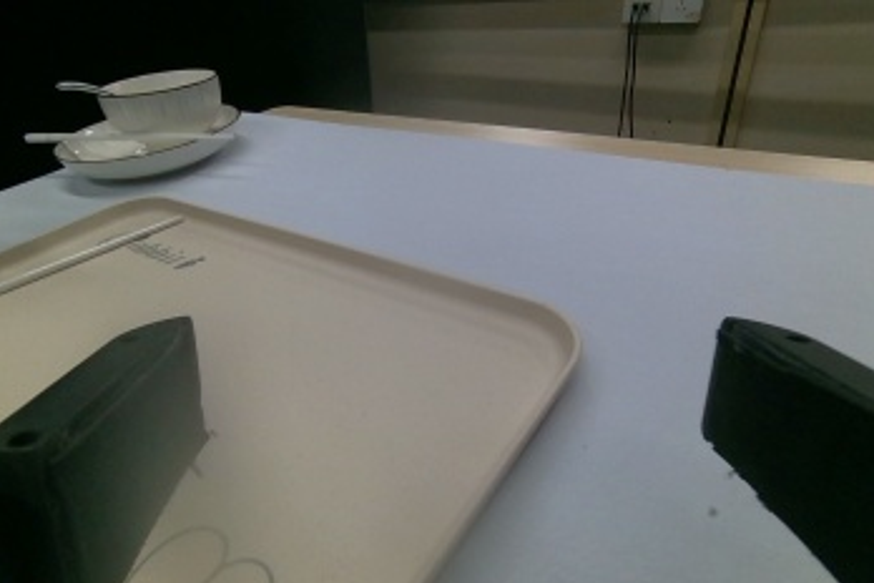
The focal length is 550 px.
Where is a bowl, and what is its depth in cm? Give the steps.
Pixel: (167, 101)
Opposite edges: (99, 101), (219, 101)
Span in the image = 219 − 99 = 120 px
Real span ≈ 10.5 cm
Distance from the camera = focal length × real span ÷ span in the image = 550 × 10.5 ÷ 120 = 48.1 cm
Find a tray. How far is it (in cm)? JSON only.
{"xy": [388, 370], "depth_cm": 24.6}
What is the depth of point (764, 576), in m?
0.155
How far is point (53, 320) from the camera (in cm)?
31.1
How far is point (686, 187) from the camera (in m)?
0.368
